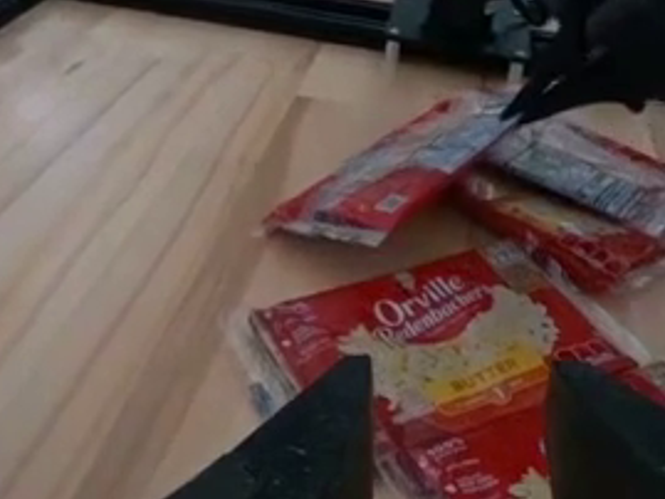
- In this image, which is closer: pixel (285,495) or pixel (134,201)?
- pixel (285,495)
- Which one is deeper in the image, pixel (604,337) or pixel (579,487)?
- pixel (604,337)
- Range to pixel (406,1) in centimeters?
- approximately 71.9 cm
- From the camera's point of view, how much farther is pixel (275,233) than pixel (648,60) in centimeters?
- approximately 10.4 cm
